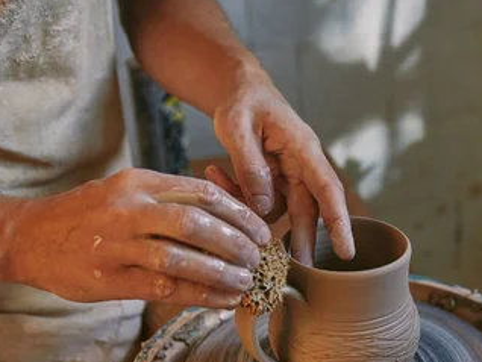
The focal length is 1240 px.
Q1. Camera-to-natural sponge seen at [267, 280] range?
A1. about 858 millimeters

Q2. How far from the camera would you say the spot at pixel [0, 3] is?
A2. about 967 millimeters

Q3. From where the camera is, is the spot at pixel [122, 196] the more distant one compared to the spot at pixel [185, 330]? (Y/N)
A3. N

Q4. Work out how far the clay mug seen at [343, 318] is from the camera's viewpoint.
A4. about 884 millimeters

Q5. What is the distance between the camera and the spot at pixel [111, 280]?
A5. about 835 millimeters

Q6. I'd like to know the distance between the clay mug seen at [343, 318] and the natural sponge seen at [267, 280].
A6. about 65 millimeters

